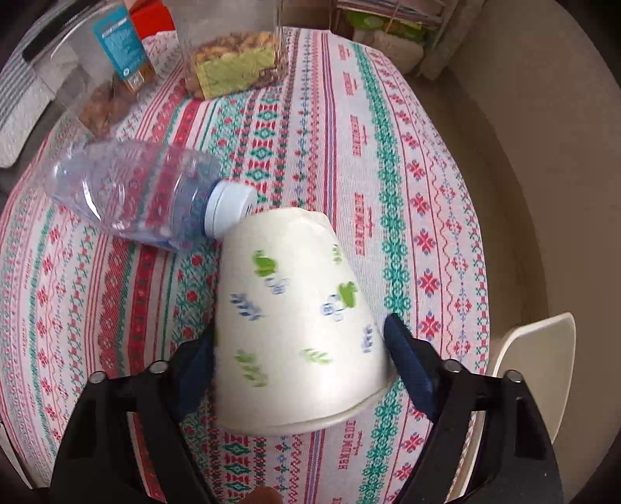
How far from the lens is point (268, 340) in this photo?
77mm

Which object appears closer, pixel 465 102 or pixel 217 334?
pixel 217 334

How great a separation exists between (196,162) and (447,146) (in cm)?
66.0

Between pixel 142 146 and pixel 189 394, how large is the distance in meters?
0.126

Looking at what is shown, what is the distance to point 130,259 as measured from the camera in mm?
130

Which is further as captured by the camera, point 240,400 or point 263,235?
point 263,235

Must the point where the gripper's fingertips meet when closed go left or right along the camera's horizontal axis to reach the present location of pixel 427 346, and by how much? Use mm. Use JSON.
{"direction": "right", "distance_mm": 48}

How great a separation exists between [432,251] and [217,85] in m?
0.217

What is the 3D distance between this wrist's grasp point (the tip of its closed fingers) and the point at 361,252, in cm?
5.1

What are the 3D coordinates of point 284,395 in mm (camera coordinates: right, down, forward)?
(-7, 46, 69)

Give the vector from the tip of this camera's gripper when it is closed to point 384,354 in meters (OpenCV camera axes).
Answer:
(0.033, 0.006, -0.040)

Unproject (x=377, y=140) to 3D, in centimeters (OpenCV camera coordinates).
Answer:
(5.5, -8.8, 16.2)

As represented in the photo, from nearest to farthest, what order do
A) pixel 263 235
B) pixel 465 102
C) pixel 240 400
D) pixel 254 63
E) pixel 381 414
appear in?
pixel 240 400
pixel 263 235
pixel 381 414
pixel 254 63
pixel 465 102

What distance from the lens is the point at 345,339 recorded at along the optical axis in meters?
0.082

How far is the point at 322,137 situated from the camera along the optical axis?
157 millimetres

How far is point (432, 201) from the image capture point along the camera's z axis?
159mm

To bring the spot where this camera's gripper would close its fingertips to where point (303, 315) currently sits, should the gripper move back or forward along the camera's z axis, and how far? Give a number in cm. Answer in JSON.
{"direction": "back", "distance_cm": 5.0}

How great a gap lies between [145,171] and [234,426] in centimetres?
12.5

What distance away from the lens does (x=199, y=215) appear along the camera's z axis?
0.340 feet

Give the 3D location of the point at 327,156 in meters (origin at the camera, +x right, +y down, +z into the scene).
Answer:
(0.015, -0.069, 0.154)

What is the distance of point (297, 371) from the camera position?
7.2 cm

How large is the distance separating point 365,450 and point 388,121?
24.6 cm

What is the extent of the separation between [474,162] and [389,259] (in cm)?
63.3

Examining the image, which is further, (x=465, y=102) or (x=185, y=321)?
(x=465, y=102)

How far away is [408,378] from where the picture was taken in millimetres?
78

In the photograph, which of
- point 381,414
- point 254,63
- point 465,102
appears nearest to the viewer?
point 381,414

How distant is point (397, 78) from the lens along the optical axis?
20.4 centimetres
